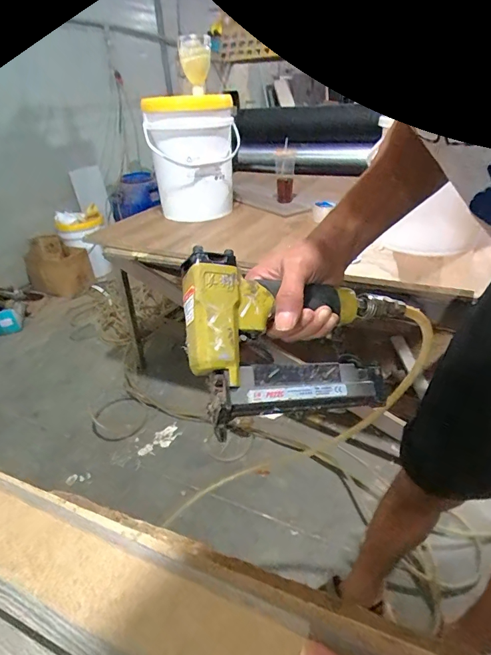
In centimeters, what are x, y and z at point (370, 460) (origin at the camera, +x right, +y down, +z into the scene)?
(39.8, 42.3, 121.7)

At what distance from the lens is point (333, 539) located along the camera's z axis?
1015 mm

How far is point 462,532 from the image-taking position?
3.222 ft

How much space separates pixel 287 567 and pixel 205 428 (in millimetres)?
540

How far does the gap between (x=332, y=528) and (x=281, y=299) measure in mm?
931

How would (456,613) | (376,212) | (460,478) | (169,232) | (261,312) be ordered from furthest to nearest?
(169,232)
(456,613)
(460,478)
(376,212)
(261,312)

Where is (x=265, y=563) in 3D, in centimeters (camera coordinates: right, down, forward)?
(5.1, 61.8, 100.6)

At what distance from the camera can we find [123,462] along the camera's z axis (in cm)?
129.2

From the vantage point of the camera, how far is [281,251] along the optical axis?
114.3 cm

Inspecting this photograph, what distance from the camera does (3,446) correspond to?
4.740 feet

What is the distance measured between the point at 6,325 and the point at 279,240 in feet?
5.224

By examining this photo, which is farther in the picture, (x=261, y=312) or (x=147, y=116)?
(x=147, y=116)

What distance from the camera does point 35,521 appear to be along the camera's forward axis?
196 millimetres

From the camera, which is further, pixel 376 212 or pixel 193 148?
pixel 193 148

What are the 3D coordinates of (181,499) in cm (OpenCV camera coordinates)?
(-21.3, 57.1, 127.4)

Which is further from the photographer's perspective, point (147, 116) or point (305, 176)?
point (305, 176)

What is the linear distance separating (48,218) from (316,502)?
2.229m

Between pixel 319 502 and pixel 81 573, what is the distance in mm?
1043

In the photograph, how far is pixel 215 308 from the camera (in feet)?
0.998

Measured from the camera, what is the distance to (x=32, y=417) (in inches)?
56.96

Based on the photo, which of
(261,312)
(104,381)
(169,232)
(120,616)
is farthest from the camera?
(104,381)

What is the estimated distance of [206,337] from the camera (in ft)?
0.982

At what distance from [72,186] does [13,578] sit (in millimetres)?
2771
